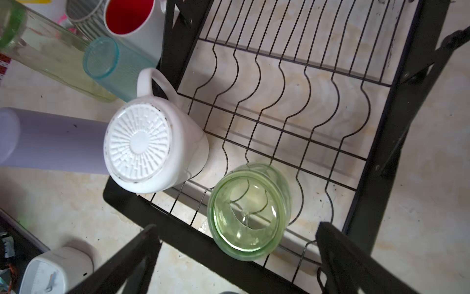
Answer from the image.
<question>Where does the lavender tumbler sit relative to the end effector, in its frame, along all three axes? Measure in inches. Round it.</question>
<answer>9 inches left / 0 inches up / 4 inches forward.</answer>
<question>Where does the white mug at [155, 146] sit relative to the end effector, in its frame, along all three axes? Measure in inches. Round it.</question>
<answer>3 inches left / 1 inch up / 3 inches forward.</answer>
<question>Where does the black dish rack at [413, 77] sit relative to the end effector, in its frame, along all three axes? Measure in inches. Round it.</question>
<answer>7 inches right / 3 inches up / 4 inches forward.</answer>
